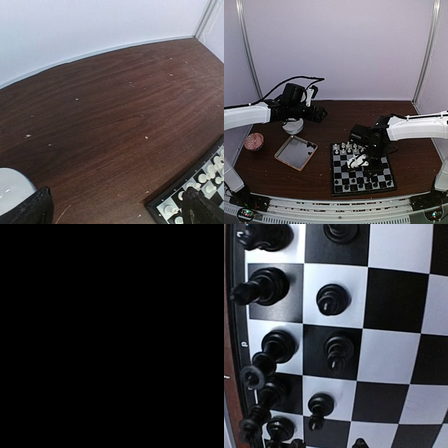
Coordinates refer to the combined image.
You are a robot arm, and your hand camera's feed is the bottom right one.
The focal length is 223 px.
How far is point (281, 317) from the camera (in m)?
0.12
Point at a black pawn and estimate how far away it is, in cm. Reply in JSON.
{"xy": [320, 405], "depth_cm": 12.4}
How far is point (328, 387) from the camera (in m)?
0.13
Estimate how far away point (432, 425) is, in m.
0.13
